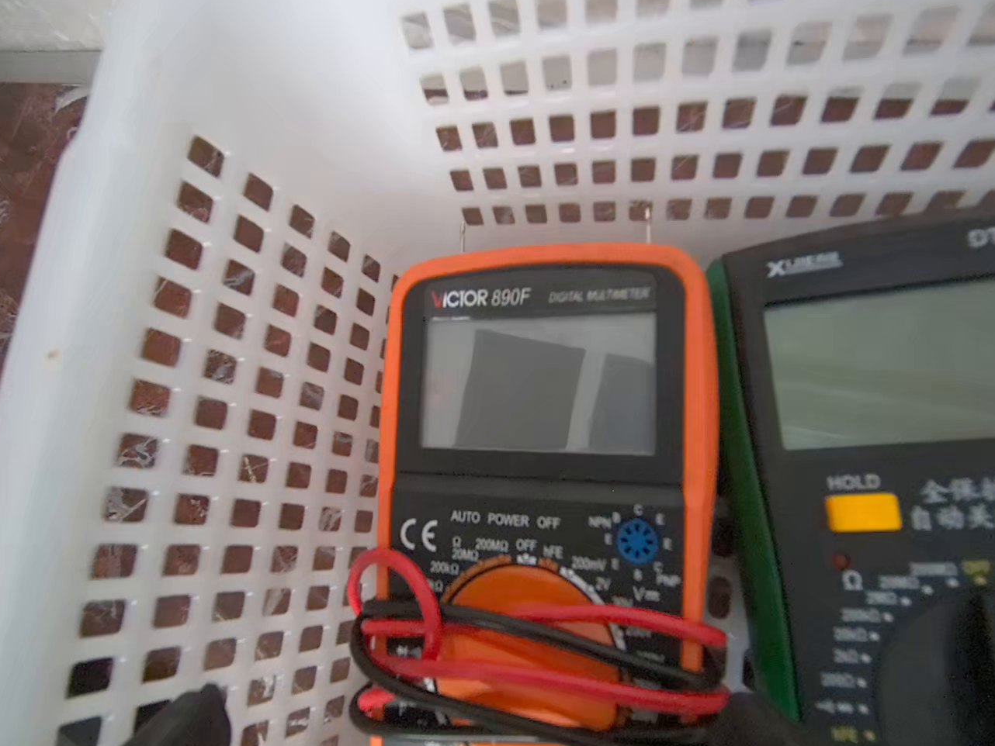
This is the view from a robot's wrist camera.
After mirroring the image horizontally, which of the two has the larger x coordinate, the green multimeter at (983, 572) or the orange multimeter at (549, 407)?
A. the orange multimeter B. the green multimeter
A
If a zoomed-in crop is centered on the orange multimeter at (549, 407) and I want it on the green multimeter at (983, 572) instead, which way do I slide the crop, right or left?
A. left B. right
B
If pixel rows were numbered from the bottom of the photo upward, which of the orange multimeter at (549, 407) or the green multimeter at (983, 572) would sit on a higher-numbered row?
A. the green multimeter B. the orange multimeter
B
